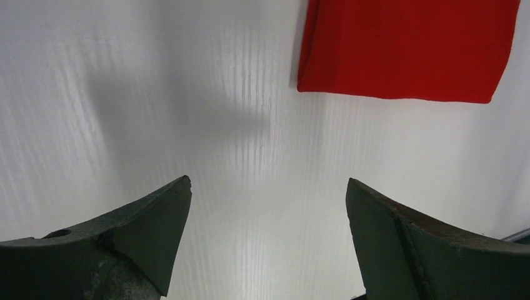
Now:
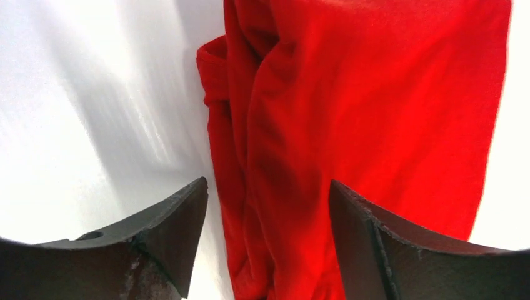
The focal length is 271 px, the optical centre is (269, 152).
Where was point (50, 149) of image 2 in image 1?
out of view
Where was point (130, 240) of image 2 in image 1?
on the gripper
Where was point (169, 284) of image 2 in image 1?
on the gripper
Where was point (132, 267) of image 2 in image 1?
on the gripper
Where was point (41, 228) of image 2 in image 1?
out of view
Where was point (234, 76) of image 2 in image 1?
out of view
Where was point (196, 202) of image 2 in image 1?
on the gripper
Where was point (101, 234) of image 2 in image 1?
on the gripper
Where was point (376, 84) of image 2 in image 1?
out of view
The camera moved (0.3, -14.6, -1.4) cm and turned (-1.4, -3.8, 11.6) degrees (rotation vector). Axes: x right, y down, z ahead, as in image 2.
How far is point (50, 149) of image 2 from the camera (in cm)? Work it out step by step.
Match in image 1: out of view, so can't triangulate
Depth: about 12.0 cm
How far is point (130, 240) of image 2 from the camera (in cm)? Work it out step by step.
Match in image 1: it moves with the camera, so can't triangulate
Depth: about 6.8 cm
